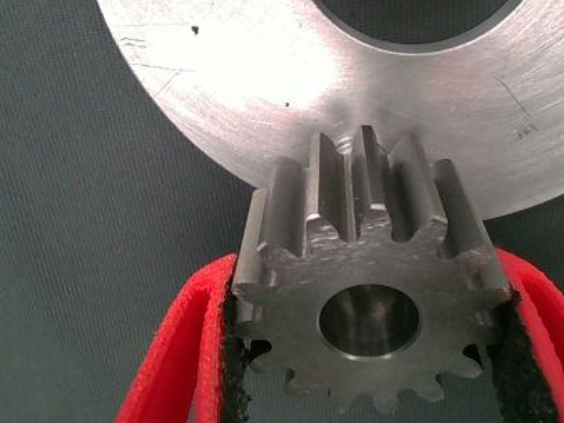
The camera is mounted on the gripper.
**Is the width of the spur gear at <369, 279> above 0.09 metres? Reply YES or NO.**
NO.

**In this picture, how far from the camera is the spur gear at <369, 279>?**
0.077 metres.

